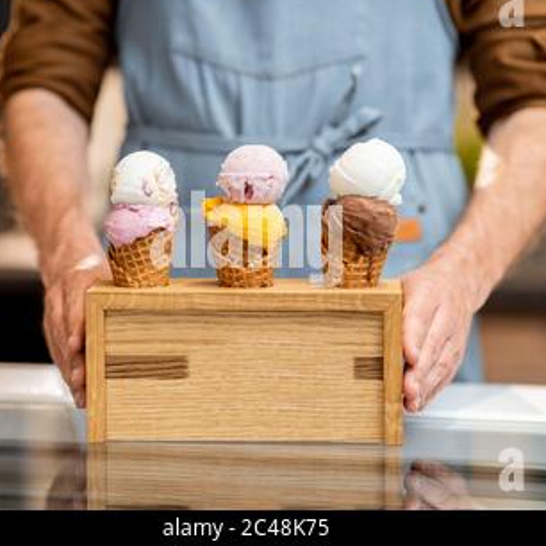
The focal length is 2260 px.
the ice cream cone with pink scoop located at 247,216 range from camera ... 1.8 meters
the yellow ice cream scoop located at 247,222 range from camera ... 1.8 meters
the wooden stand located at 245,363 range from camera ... 1.8 meters
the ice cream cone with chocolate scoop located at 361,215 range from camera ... 1.8 meters
